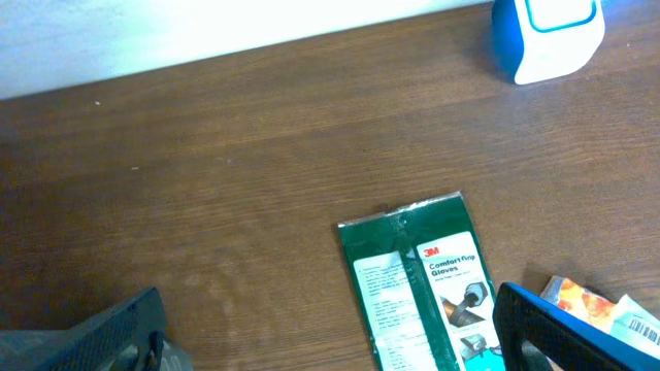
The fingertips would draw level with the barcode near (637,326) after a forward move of 5.8 in.
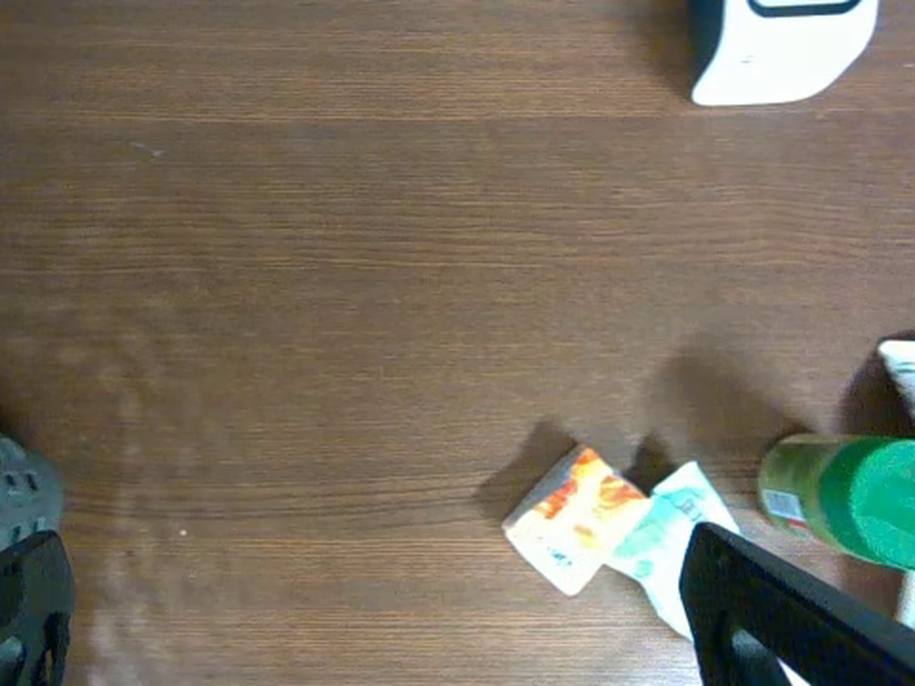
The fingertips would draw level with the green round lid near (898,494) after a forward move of 7.0 in.
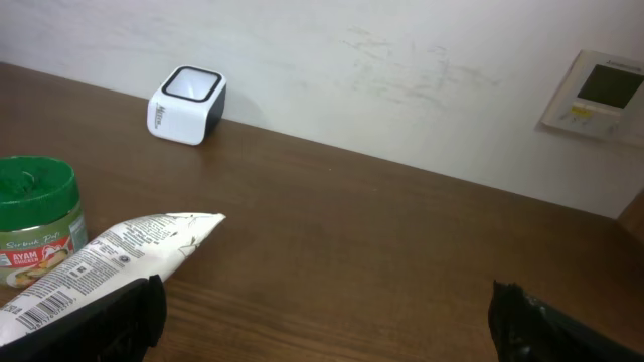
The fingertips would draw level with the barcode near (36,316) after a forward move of 2.7 in.
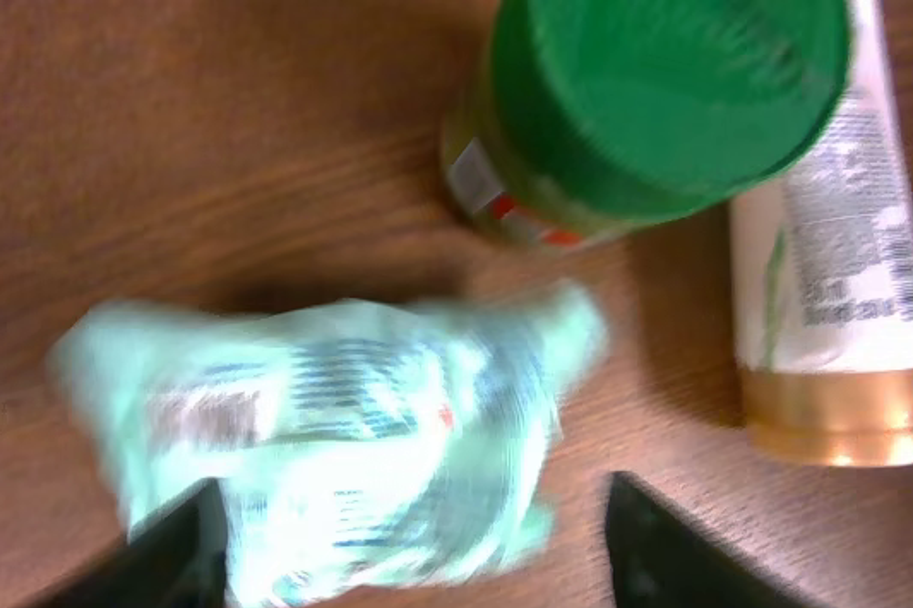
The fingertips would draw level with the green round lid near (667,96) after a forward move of 1.5 in.
